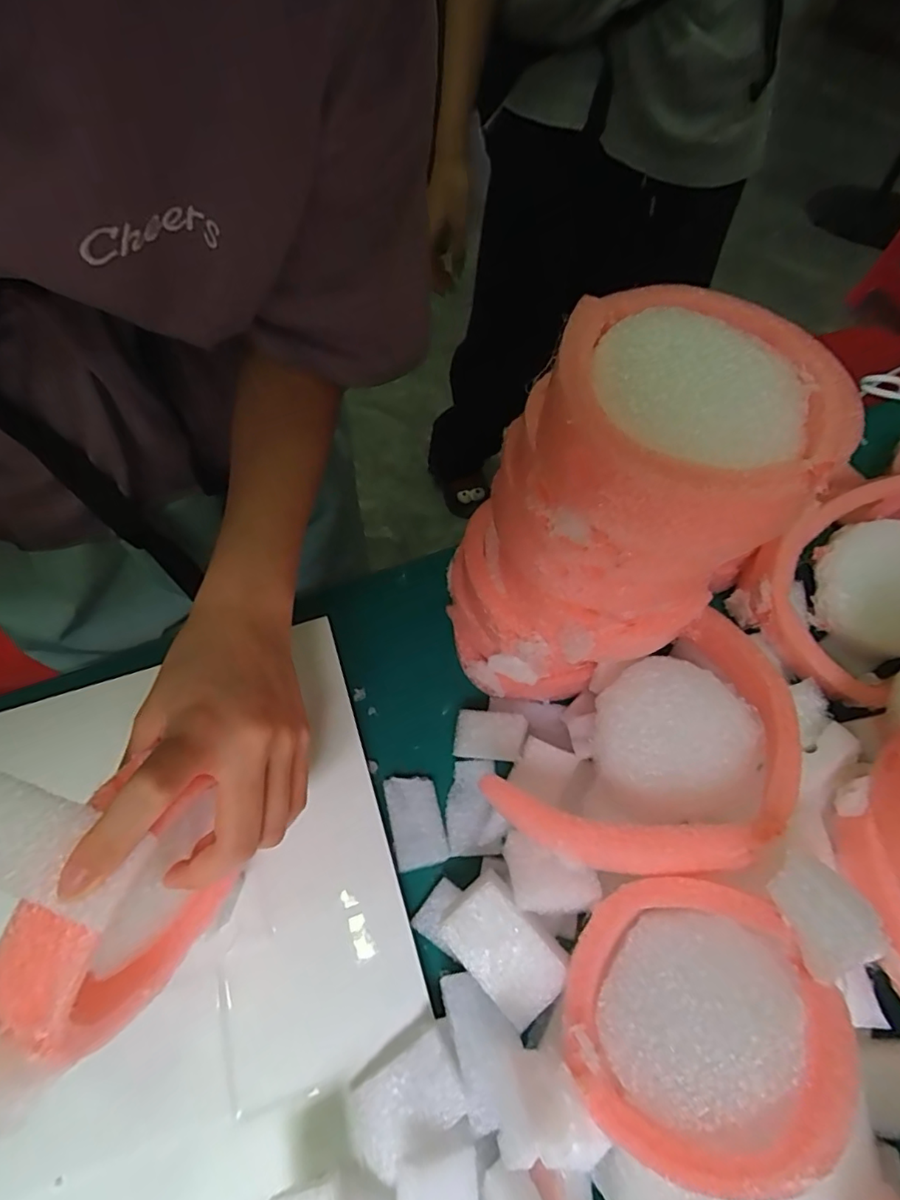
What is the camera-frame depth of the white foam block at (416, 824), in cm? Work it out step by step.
Edges: (405, 777), (424, 868)
Real size across the view ≈ 5.0 cm
Apparent size = √((424 - 405)² + (868 - 777)²) = 93 px
Focal length ≈ 570 px
Distance from the camera = focal length · real size / apparent size = 570 · 5.0 / 93 = 30.6 cm
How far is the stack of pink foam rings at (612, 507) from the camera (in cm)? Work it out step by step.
Edges: (794, 325), (465, 673)
Real size across the view ≈ 22.9 cm
Apparent size = √((794 - 465)² + (673 - 325)²) = 479 px
Distance from the camera = focal length · real size / apparent size = 570 · 22.9 / 479 = 27.3 cm
